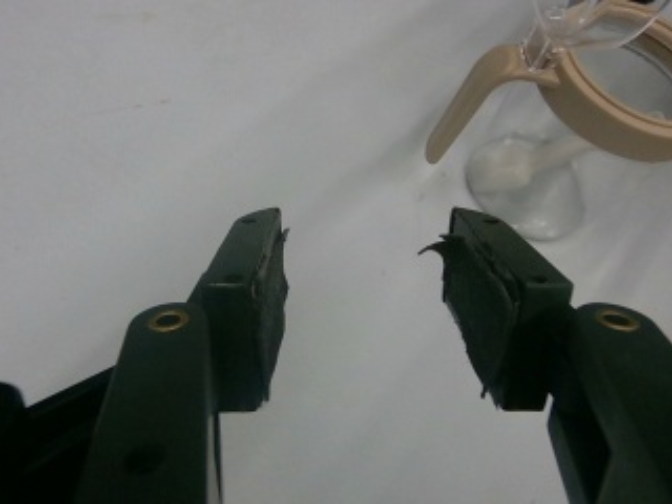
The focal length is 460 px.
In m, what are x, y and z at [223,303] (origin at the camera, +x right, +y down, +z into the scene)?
(-0.019, 0.009, 0.079)

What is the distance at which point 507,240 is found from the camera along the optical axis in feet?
0.30

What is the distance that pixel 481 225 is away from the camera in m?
0.10

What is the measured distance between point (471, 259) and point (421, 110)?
212 millimetres

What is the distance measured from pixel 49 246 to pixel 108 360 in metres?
0.06

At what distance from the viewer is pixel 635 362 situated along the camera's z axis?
64 millimetres

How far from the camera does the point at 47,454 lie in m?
0.06

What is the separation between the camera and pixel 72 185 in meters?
0.22

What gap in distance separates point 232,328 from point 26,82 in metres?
0.25

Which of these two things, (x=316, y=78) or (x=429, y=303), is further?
(x=316, y=78)

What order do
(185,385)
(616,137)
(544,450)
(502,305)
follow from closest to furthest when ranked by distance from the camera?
1. (185,385)
2. (502,305)
3. (616,137)
4. (544,450)

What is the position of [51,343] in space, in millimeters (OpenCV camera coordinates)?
(-119, 38, 189)

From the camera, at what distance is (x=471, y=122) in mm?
288

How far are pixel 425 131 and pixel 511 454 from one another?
18.2 cm

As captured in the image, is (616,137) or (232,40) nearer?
(616,137)

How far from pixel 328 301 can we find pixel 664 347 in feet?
0.53

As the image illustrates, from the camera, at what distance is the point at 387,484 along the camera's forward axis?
188mm

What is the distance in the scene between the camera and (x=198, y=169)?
23.9 centimetres

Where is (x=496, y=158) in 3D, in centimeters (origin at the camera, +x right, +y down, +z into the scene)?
(9.8, -5.7, 27.7)

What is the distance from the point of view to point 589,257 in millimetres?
258

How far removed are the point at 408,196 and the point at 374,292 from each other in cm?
6.3

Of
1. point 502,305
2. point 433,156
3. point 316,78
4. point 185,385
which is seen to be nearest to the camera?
point 185,385
